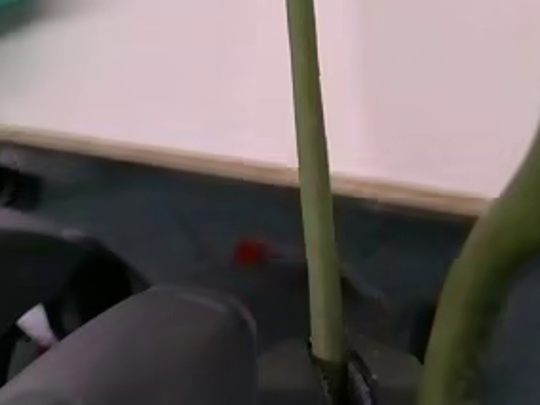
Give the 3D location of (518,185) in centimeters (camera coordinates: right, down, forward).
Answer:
(1.8, -0.1, 5.6)

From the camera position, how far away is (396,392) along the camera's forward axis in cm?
7.4

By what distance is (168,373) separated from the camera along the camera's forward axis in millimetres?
271

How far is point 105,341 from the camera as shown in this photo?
0.915 feet

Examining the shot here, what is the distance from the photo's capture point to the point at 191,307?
316mm

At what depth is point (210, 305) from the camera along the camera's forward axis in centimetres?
32.3

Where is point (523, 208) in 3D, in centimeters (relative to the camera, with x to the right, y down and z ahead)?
(1.8, 0.1, 5.5)

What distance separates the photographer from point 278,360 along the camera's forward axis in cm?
8.4

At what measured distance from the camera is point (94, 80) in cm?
21.0

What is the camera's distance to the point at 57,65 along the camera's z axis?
214mm

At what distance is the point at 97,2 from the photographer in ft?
0.690
